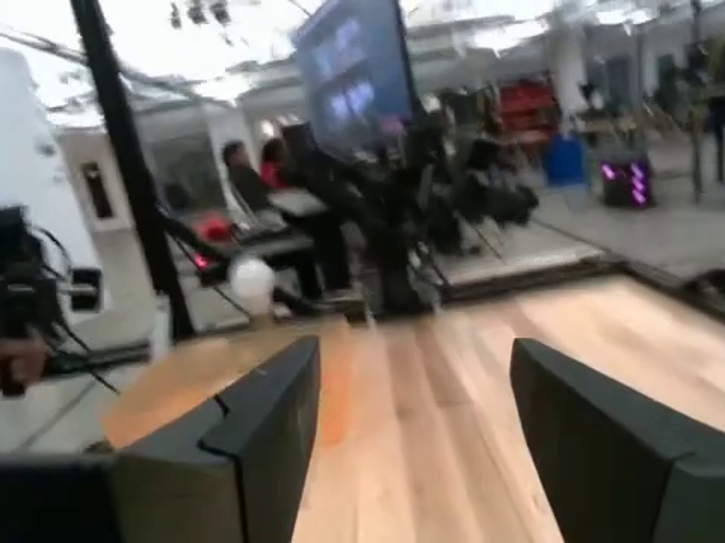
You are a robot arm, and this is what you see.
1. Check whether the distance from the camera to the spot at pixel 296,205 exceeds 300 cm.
no
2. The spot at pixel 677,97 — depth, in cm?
about 431.1 cm
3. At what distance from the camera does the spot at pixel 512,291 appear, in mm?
about 815 mm
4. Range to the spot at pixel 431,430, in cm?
about 48.3 cm
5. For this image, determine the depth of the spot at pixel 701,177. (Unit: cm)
about 443.5 cm
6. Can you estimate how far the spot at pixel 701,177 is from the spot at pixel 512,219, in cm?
about 489.4 cm
